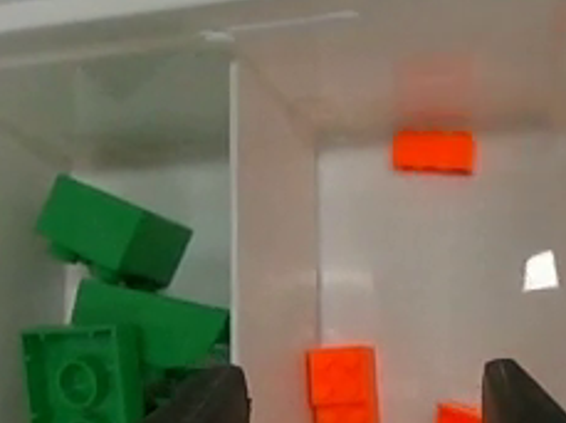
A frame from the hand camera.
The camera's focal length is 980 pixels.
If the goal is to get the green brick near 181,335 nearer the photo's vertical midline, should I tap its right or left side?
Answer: left
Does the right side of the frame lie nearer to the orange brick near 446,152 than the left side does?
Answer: yes
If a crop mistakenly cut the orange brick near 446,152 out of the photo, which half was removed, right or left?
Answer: right
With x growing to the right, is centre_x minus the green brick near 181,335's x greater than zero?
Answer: yes
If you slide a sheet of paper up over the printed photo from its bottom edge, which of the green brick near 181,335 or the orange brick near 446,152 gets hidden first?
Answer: the green brick
